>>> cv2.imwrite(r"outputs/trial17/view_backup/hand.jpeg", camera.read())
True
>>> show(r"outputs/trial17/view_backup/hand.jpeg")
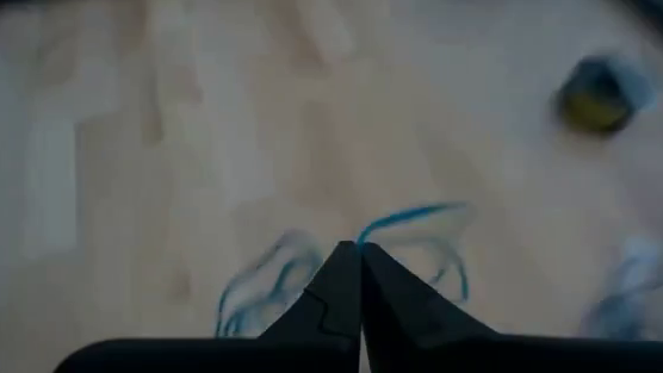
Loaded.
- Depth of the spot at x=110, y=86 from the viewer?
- ~15.5 inches
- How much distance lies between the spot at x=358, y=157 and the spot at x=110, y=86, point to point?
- ~10.6 inches
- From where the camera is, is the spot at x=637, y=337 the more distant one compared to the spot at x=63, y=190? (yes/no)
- no
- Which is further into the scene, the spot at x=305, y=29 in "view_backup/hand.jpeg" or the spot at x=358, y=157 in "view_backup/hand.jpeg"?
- the spot at x=305, y=29 in "view_backup/hand.jpeg"
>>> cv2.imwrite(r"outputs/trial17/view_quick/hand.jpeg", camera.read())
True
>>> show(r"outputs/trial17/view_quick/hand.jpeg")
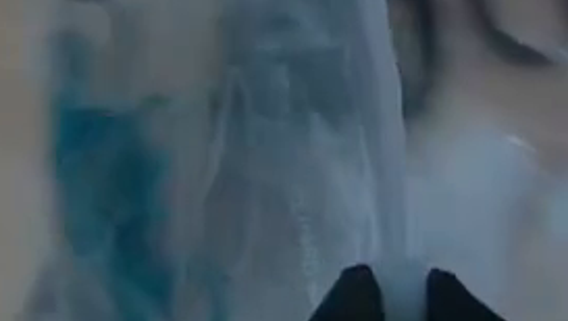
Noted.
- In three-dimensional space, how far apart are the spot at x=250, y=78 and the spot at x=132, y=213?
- ~2.4 inches
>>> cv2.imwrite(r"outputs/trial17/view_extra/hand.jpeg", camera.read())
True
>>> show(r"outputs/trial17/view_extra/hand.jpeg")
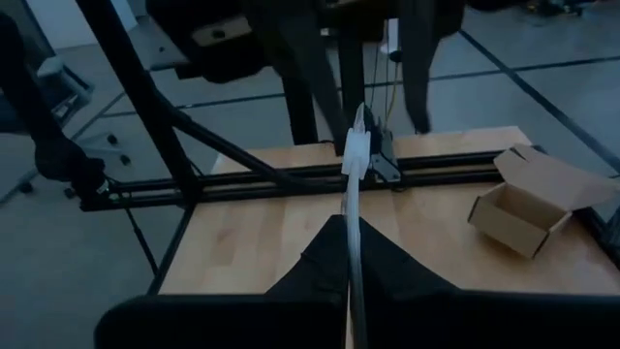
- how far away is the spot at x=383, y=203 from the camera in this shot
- ~24.4 inches
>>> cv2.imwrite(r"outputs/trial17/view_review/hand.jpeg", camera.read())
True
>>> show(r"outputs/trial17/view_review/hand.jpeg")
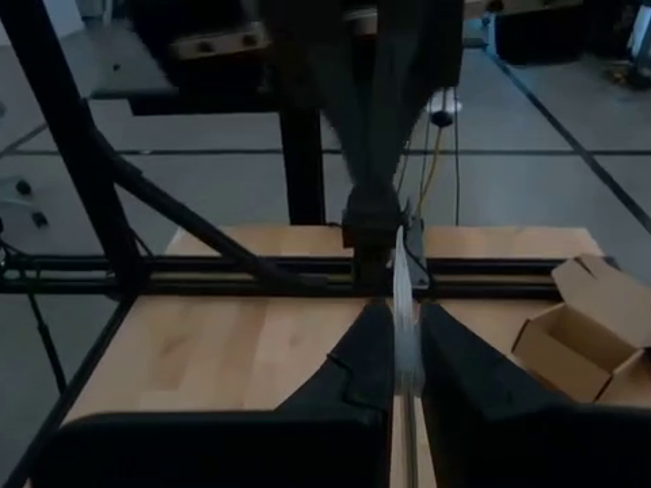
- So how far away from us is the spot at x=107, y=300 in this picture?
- ~27.9 inches
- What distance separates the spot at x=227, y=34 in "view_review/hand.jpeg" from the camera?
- ~7.4 inches
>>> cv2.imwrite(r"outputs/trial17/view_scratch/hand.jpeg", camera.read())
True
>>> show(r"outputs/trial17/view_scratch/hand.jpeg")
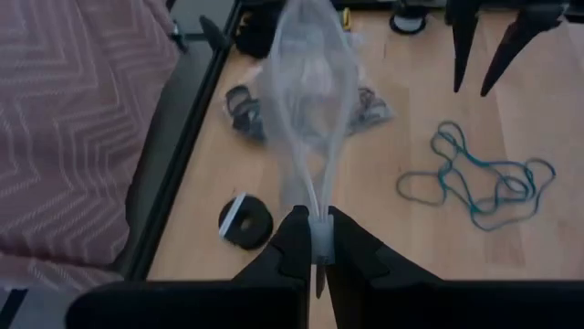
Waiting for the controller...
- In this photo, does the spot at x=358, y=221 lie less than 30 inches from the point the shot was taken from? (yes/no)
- yes
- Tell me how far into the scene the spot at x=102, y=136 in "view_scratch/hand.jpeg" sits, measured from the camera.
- ~41.3 inches
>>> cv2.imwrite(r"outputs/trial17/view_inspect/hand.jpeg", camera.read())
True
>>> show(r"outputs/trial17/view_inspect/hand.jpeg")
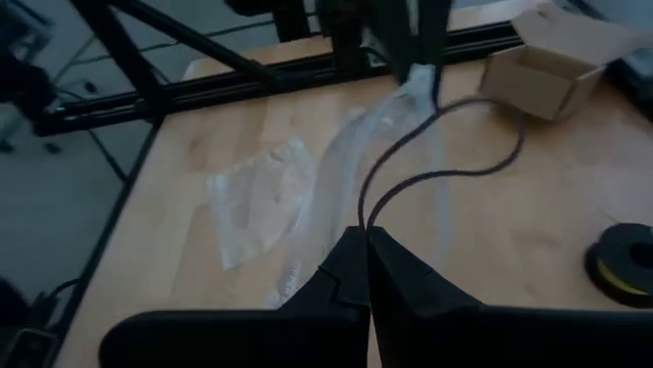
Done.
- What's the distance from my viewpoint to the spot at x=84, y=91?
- ~83.4 inches
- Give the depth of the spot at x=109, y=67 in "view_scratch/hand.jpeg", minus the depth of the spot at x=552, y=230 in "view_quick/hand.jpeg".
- 33.6 inches
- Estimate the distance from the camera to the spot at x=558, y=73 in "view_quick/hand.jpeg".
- ~8.9 inches
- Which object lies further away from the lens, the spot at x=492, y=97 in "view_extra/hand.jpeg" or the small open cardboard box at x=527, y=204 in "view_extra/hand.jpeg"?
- the spot at x=492, y=97 in "view_extra/hand.jpeg"
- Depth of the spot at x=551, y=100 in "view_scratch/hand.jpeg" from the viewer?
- ~17.4 inches
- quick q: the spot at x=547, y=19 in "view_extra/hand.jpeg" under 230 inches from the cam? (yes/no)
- yes
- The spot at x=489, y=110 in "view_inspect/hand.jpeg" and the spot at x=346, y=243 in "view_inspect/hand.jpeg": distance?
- ~18.1 inches
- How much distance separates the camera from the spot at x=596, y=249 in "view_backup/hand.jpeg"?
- ~11.8 inches
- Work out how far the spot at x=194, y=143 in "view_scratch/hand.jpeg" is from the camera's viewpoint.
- ~19.5 inches
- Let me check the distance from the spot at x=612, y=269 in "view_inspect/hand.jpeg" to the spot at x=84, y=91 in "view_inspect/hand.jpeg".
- ~105.4 inches
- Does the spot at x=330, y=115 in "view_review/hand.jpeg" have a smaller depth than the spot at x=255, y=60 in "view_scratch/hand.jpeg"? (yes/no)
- yes
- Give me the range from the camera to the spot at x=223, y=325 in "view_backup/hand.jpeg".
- ~10.7 inches
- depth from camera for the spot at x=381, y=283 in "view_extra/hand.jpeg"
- ~2.5 inches
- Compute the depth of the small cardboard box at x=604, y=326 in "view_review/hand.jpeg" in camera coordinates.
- ~20.5 inches
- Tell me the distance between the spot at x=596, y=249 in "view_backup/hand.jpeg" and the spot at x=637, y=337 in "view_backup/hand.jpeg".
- ~2.6 inches
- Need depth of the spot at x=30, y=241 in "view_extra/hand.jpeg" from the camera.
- ~66.5 inches
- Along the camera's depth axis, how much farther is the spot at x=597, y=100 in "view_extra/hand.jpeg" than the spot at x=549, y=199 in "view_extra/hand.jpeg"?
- ~60.2 inches
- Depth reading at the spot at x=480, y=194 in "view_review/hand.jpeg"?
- ~88.6 inches
